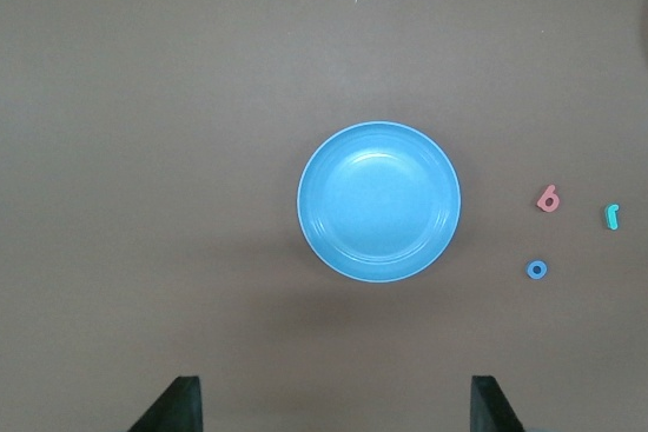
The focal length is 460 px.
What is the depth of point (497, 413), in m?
0.123
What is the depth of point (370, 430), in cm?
62.5
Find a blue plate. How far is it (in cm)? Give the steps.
Pixel: (379, 187)
Endpoints: (321, 259), (436, 145)
Size in the image = √((436 - 321)² + (259 - 145)²) = 162 px
Physical size ≈ 19.7 cm
Distance = focal length × physical size / size in the image = 460 × 19.7 / 162 = 55.9 cm
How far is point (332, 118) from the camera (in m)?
0.560
